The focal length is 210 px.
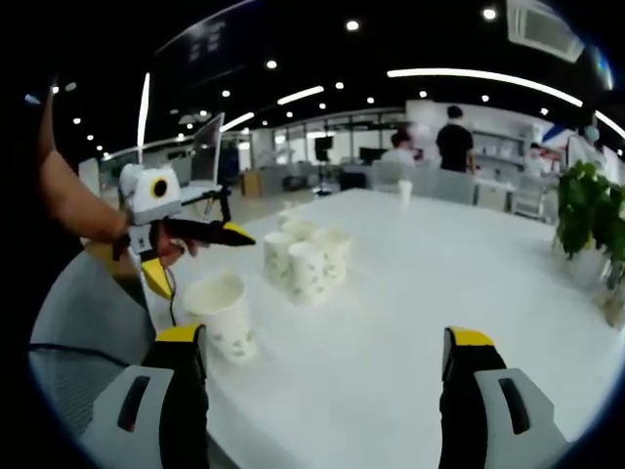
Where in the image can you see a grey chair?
(84,313)

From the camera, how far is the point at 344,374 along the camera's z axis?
188mm

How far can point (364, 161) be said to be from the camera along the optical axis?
194.24 inches

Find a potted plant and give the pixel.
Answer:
(589, 210)

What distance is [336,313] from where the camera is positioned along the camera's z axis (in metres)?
0.28

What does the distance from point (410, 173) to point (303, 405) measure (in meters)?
1.16

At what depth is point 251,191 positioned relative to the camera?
16.676 feet

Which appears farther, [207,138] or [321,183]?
[321,183]

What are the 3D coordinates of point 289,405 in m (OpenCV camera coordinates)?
(-0.032, 0.167, 0.152)

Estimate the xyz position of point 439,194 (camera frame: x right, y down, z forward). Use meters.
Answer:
(0.636, -0.230, 0.962)

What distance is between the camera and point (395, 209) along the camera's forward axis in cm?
78.6

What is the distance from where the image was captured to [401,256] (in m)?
0.43

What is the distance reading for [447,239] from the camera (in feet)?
1.63

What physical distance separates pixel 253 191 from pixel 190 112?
2788mm

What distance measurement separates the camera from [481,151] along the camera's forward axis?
3.12m

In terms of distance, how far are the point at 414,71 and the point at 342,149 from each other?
326.0 cm

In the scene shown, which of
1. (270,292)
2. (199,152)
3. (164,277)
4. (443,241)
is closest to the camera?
(164,277)

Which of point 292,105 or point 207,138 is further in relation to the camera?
point 292,105

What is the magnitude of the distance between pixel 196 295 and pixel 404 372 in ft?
0.81

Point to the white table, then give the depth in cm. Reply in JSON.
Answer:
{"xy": [410, 294], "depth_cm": 30.8}
